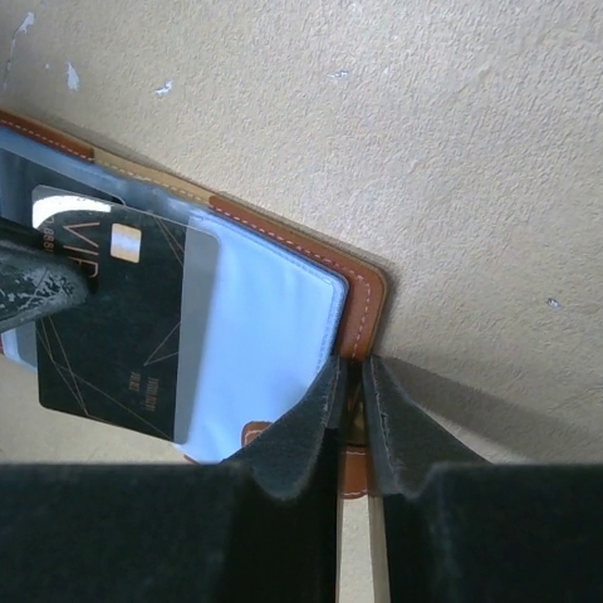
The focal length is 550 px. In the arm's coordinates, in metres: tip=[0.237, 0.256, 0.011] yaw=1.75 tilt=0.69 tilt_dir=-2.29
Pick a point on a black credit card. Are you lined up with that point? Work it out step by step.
Black credit card: at (108, 342)
Spot straight below the gripper: (361, 360)
Gap right in the image ≈ -0.087 m
Gap up in the image ≈ -0.007 m (measured in the arm's xy plane; from this camera angle, the point appears above the landing spot)
Image right, in the arm's axes = (cos(yaw), sin(yaw)) = (cos(1.75), sin(1.75)) = (-0.178, 0.984)
Image up, in the arm's axes = (-sin(yaw), cos(yaw)) = (-0.984, -0.178)
Move = gap right × image right + gap up × image up = -0.087 × (-0.178, 0.984) + (-0.007) × (-0.984, -0.178) = (0.022, -0.084) m
Goal = tip + move = (0.237, 0.256) + (0.022, -0.084) = (0.259, 0.172) m
Distance to move = √(0.022² + (-0.084)²) = 0.087 m
Lined up (within 0.02 m)? 0.087 ≥ 0.02, so no
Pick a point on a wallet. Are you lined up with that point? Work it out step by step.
Wallet: at (282, 295)
Spot straight below the gripper: (361, 360)
Gap right in the image ≈ -0.021 m
Gap up in the image ≈ 0.018 m
Image right, in the arm's axes = (cos(yaw), sin(yaw)) = (cos(1.75), sin(1.75)) = (-0.178, 0.984)
Image up, in the arm's axes = (-sin(yaw), cos(yaw)) = (-0.984, -0.178)
Move = gap right × image right + gap up × image up = -0.021 × (-0.178, 0.984) + 0.018 × (-0.984, -0.178) = (-0.014, -0.024) m
Goal = tip + move = (0.237, 0.256) + (-0.014, -0.024) = (0.223, 0.232) m
Distance to move = √((-0.014)² + (-0.024)²) = 0.028 m
Lined up (within 0.02 m)? 0.028 ≥ 0.02, so no
